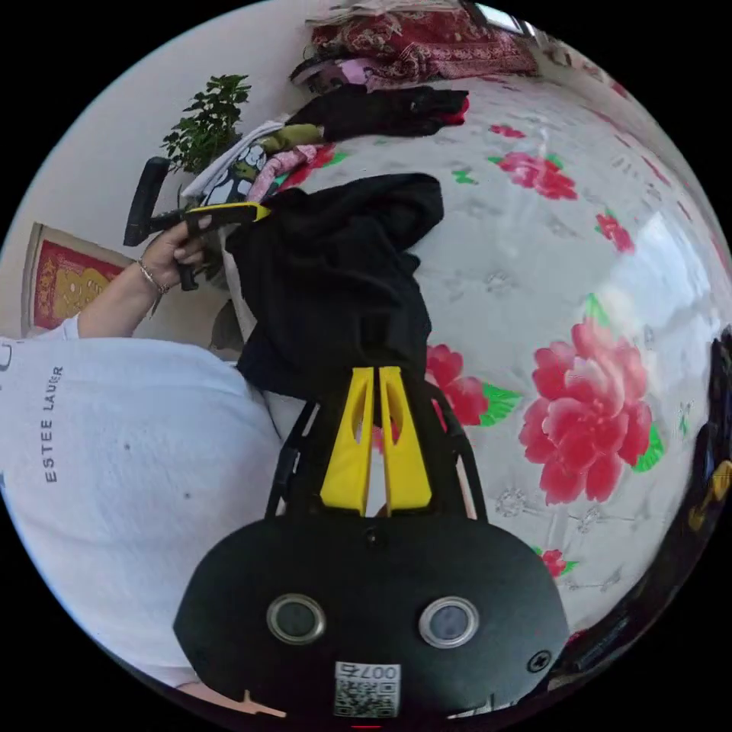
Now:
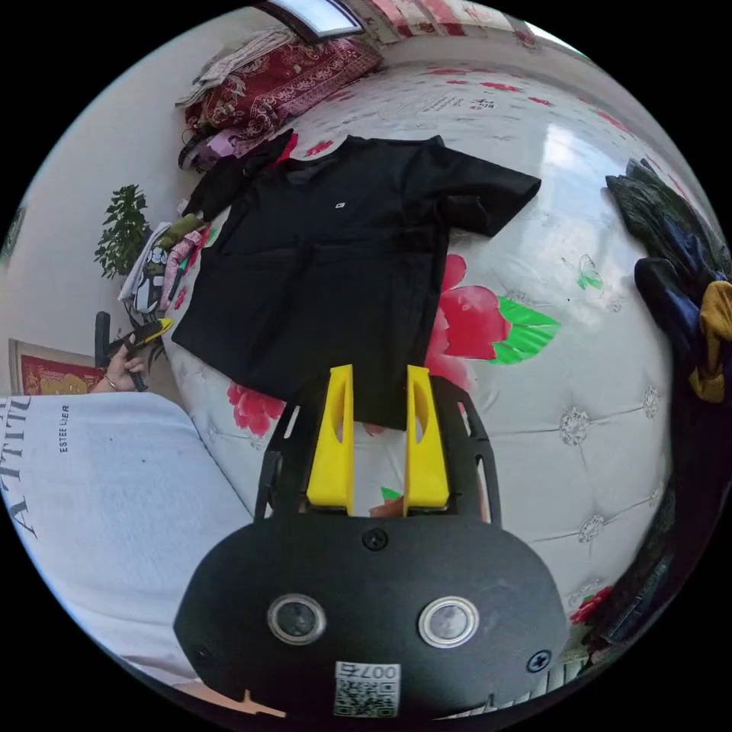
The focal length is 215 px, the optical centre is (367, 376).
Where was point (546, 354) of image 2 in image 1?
[653, 471]
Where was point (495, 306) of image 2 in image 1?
[649, 427]
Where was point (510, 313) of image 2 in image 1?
[652, 436]
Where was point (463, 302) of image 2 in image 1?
[639, 415]
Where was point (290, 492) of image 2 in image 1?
on the gripper
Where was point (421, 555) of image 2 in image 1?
on the gripper
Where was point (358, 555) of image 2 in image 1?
on the gripper
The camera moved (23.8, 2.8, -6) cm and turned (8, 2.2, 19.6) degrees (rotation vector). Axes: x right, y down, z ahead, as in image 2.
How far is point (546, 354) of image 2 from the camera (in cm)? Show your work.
In image 1: (653, 471)
Lens distortion: too large to triangulate
Depth ≈ 16.7 cm
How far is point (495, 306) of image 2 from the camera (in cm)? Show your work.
In image 1: (649, 427)
Lens distortion: too large to triangulate
Depth ≈ 19.1 cm
